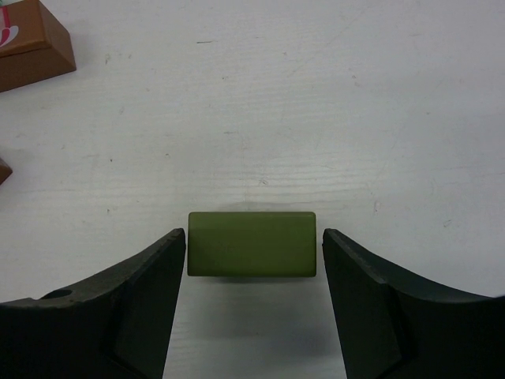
Scanning the image right to left, which of the green block near [230, 244] or the brown block near [35, 45] would the arm reach last? -> the brown block
Would the brown block near [35, 45] survive a crop that discards the right half of the image? -> yes
If you rotated this photo by 180 degrees, would the brown block near [35, 45] be the lower of the two, compared with the green block near [230, 244]? -> yes
If you slide a sheet of paper up over the printed photo from its bottom edge, which of the brown block near [35, 45] or the green block near [230, 244] gets hidden first? -> the green block
